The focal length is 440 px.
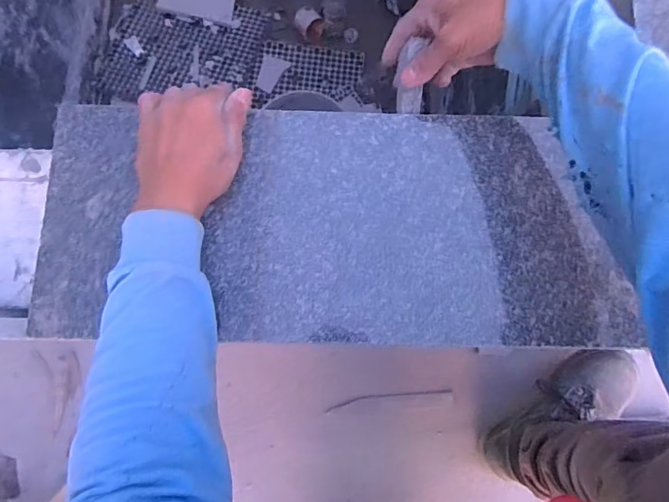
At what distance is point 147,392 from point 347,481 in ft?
1.940

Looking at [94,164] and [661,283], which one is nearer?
[661,283]

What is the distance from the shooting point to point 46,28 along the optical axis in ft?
4.393

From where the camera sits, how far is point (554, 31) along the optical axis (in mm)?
323

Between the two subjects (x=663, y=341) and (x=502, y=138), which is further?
(x=502, y=138)

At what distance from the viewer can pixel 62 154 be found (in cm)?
40.4

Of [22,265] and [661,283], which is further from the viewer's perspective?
[22,265]

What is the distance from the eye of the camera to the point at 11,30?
3.975ft

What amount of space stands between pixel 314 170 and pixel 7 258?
0.313 m

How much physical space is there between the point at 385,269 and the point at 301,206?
0.311ft

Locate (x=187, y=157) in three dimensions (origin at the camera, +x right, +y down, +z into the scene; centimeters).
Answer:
(-11.8, -7.5, 35.2)

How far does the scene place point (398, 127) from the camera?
420mm

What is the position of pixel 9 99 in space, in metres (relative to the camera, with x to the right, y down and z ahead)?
(-0.895, -0.418, 1.207)

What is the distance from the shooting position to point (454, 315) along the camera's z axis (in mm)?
385

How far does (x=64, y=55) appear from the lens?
142.7 cm

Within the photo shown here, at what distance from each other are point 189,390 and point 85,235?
6.87 inches

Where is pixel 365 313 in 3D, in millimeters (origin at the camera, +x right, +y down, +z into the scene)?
(27, 54, 382)

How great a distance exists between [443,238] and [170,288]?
0.777ft

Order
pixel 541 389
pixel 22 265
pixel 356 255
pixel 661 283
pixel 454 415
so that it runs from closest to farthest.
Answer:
pixel 661 283 < pixel 356 255 < pixel 22 265 < pixel 541 389 < pixel 454 415

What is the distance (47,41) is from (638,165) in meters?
1.627

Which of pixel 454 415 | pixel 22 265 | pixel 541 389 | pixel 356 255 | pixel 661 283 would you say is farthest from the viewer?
pixel 454 415

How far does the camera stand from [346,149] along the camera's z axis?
1.358ft

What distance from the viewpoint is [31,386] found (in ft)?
2.572
